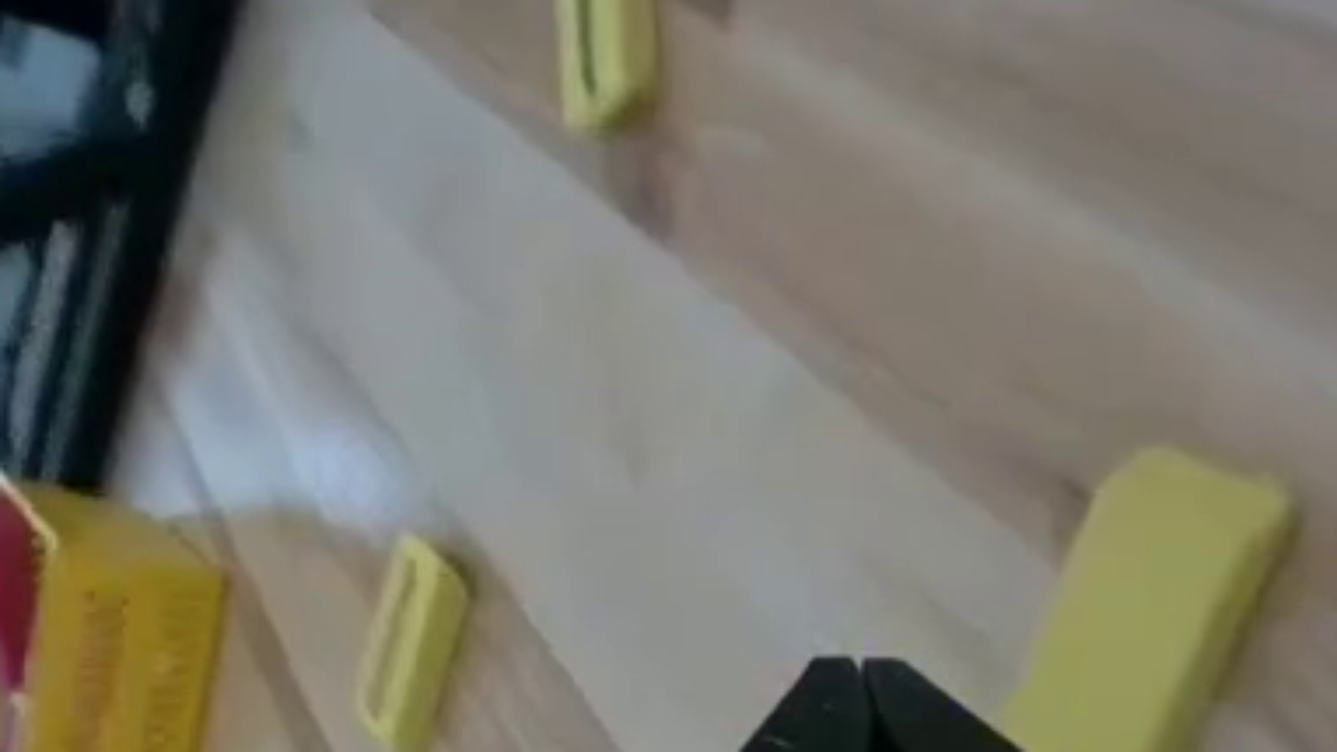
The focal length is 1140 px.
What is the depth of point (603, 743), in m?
0.237
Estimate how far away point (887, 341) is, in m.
0.191
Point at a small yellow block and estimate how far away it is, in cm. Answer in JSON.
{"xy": [607, 5], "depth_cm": 24.1}
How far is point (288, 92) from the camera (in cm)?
39.2
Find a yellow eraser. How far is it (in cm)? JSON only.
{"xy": [1184, 529], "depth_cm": 14.8}
